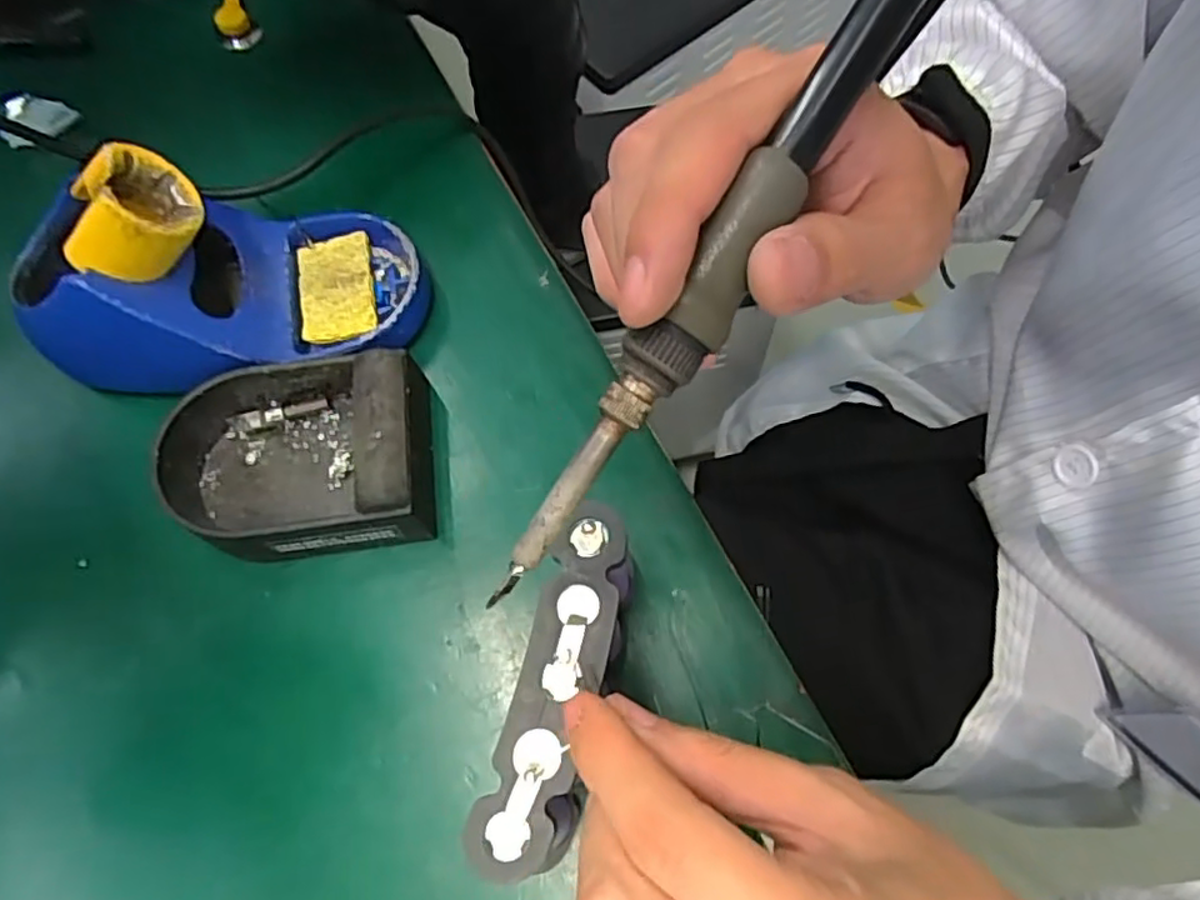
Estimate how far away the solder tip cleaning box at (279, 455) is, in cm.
30.3
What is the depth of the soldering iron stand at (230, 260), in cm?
30.4
